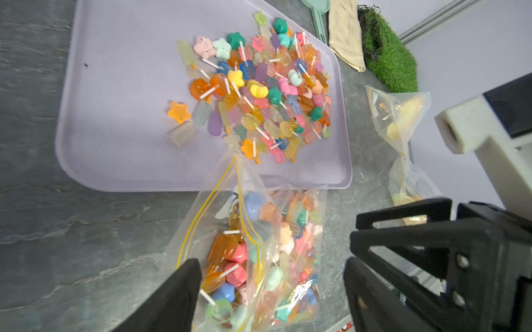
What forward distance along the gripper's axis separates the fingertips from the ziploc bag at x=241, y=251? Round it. 7 cm ahead.
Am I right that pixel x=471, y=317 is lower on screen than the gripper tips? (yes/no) Yes.
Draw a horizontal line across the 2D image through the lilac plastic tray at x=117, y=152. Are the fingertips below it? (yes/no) Yes.
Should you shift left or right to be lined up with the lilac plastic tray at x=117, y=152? Left, that's it.
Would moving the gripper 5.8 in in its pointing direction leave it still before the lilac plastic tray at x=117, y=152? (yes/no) no
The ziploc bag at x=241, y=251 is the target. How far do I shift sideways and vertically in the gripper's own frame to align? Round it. It's 3 cm left and 7 cm down.
